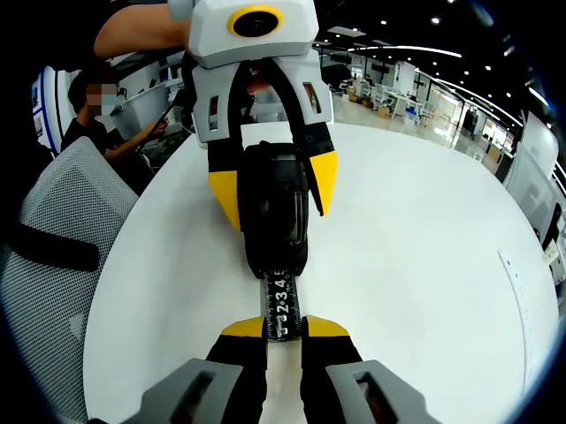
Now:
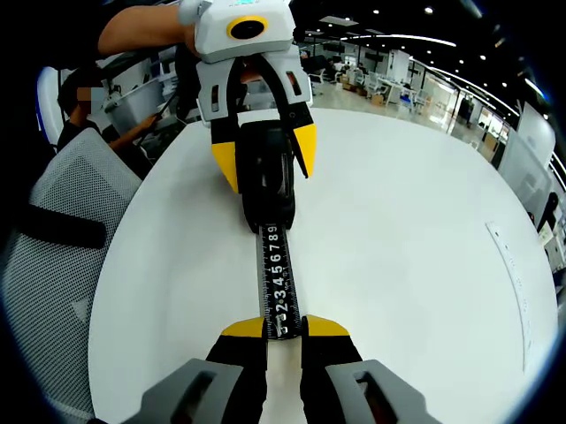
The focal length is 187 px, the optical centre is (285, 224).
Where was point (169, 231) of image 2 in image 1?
[164, 262]
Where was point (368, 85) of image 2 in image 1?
[374, 97]
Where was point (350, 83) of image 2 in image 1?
[357, 95]
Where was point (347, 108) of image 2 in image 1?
[352, 120]
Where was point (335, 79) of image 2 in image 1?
[341, 90]
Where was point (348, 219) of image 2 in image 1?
[362, 258]
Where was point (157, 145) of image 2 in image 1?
[162, 152]
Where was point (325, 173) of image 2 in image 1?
[337, 201]
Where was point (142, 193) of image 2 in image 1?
[137, 212]
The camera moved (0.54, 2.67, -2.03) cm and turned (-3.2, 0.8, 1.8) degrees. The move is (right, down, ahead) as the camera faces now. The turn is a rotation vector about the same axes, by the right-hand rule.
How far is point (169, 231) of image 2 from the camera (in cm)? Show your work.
Same point in image 1: (164, 262)
Lens distortion: too large to triangulate
Depth by eye ≈ 18.5 cm
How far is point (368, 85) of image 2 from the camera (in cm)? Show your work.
Same point in image 1: (374, 97)
Lens distortion: too large to triangulate
Depth by eye ≈ 292.5 cm
